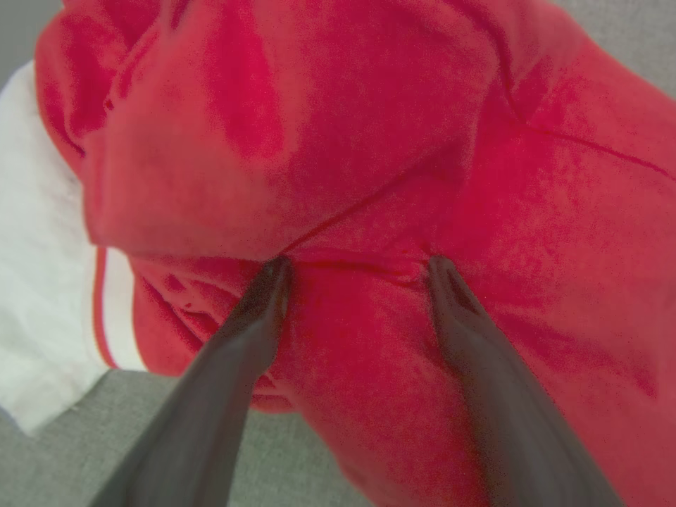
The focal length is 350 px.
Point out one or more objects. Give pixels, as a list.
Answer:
- garment [381,141]

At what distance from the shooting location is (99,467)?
0.428ft

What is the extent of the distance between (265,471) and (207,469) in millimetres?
71

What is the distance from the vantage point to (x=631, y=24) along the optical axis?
0.376 ft

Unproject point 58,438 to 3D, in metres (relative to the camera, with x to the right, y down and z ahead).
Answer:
(-0.104, 0.069, 0.135)

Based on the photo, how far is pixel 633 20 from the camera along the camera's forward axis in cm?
11.5

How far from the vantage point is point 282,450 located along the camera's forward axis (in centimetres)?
11.8

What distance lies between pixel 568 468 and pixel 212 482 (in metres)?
0.058

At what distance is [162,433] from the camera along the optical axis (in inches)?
2.35

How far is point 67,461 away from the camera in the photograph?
13.4 centimetres

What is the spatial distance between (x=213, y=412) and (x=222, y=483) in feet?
0.042

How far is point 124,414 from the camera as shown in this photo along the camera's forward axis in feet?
0.419

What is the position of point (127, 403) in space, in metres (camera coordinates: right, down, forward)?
(-0.074, 0.053, 0.127)

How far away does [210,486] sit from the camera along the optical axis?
0.195ft
